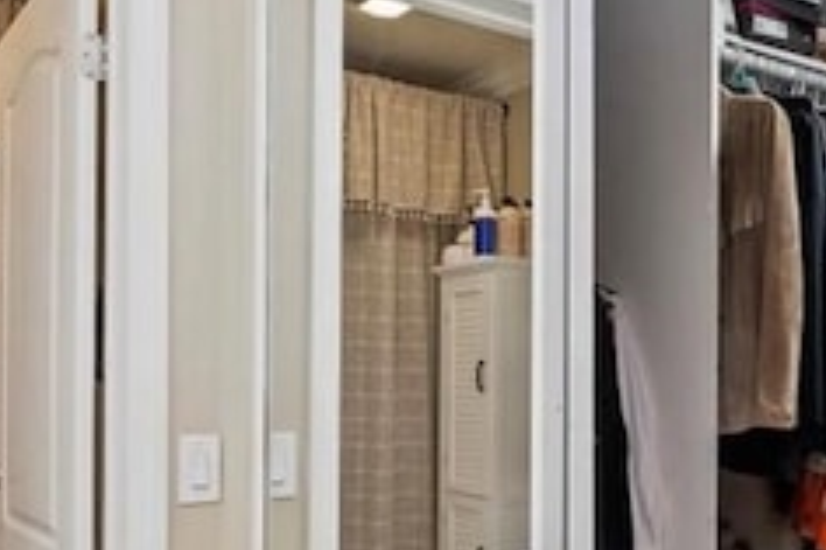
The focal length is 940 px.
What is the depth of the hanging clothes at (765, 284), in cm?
102.9
